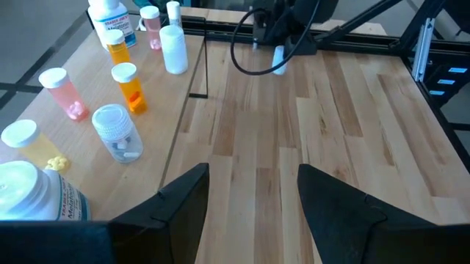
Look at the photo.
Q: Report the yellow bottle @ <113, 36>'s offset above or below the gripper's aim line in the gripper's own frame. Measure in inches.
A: It's 2.8 inches up.
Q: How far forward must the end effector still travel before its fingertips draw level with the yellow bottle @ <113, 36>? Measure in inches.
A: I'd say 9.4 inches.
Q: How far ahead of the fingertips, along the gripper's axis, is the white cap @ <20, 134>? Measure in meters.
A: 0.096 meters or so.
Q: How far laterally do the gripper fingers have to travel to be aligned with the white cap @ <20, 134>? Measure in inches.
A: It's 7.9 inches left.
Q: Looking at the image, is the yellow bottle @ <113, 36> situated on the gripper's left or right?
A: Hmm, left.
